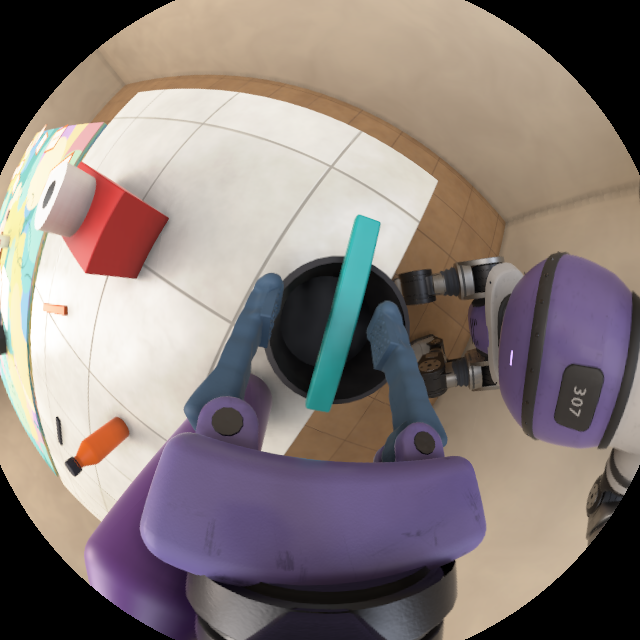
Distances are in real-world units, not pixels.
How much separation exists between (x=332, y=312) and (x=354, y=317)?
1.5 cm

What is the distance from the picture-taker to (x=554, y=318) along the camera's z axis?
183mm

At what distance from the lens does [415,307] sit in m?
1.013

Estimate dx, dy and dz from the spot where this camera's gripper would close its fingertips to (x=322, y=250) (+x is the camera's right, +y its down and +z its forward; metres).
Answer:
(-0.003, -0.067, 0.085)

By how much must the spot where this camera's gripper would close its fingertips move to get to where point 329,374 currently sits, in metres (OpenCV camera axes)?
(0.001, 0.044, 0.002)

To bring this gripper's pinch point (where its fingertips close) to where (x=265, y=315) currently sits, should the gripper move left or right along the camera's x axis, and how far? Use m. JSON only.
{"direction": "left", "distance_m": 0.031}

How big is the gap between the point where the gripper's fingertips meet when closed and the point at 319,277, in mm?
90

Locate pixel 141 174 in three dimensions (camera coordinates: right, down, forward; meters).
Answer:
(-0.269, -0.219, 0.182)

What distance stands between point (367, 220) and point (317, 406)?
0.435 feet

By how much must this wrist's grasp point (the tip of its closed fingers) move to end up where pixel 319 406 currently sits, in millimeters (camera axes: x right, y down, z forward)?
(-6, 68, 4)

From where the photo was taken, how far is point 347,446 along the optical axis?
1053 mm

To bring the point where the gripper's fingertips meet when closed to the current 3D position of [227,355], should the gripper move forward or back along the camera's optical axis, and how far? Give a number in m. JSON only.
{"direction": "back", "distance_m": 0.063}

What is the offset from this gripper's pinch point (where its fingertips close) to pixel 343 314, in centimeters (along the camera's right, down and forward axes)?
(1.0, 0.5, -0.1)

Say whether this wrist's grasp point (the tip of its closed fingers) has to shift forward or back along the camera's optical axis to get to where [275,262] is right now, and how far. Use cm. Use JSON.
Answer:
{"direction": "forward", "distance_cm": 8.1}

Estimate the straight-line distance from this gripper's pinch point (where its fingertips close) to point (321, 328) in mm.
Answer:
89

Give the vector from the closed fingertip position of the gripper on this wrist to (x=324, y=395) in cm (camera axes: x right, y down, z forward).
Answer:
(-0.2, 6.0, 0.3)

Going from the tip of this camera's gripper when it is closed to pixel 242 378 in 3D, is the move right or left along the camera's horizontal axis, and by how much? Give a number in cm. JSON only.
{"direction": "left", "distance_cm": 3.3}

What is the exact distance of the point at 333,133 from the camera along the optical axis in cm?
20.6

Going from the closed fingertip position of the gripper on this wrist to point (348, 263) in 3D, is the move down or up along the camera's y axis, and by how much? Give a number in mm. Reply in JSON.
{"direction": "up", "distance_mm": 28}

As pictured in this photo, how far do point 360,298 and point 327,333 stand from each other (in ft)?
0.102
